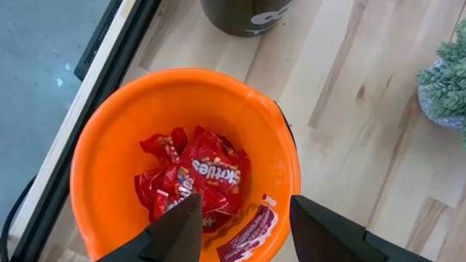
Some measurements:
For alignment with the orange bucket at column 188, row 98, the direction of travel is left.
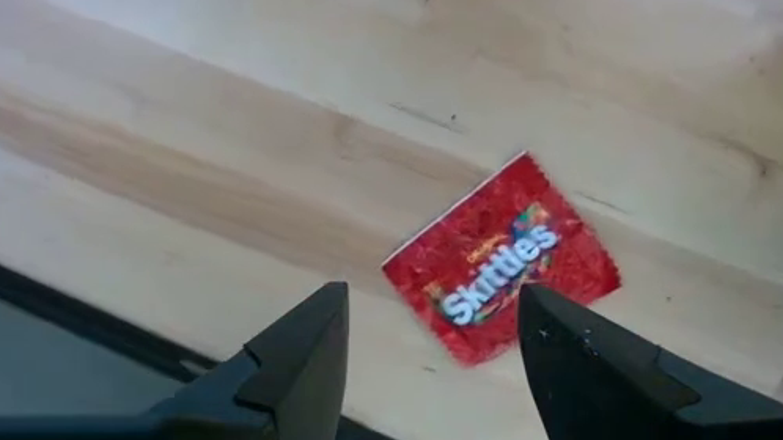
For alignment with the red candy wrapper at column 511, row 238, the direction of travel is right.
